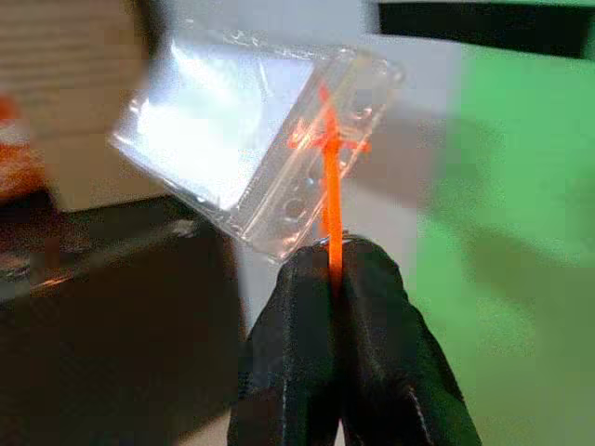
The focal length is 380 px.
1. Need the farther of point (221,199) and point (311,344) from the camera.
point (221,199)
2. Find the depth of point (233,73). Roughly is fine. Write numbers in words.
fifteen centimetres
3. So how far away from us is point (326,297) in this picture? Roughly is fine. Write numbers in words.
seven centimetres
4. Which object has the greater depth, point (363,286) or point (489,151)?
point (489,151)
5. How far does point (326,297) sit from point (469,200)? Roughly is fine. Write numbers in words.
seventeen centimetres
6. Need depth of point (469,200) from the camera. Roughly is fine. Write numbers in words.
twenty-one centimetres
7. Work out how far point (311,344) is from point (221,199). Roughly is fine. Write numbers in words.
nine centimetres
